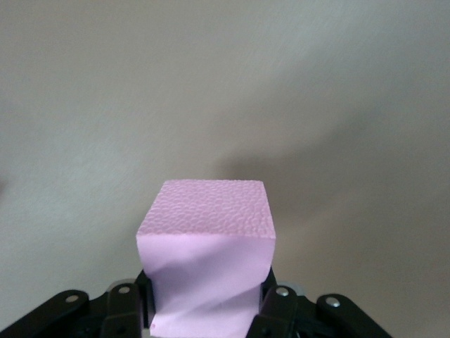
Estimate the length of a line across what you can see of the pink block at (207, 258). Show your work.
True span ~ 5.7 cm
Endpoints: (140, 258), (271, 258)
Apparent span = 271 - 140 = 131 px
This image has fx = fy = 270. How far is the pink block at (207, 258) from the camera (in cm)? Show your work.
Depth = focal length * true span / apparent span = 270 * 5.7 / 131 = 11.7 cm
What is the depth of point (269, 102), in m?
0.244
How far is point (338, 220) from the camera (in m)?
0.263
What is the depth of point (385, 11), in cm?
23.8
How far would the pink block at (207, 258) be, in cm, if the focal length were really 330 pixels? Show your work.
Depth = focal length * true span / apparent span = 330 * 5.7 / 131 = 14.4 cm
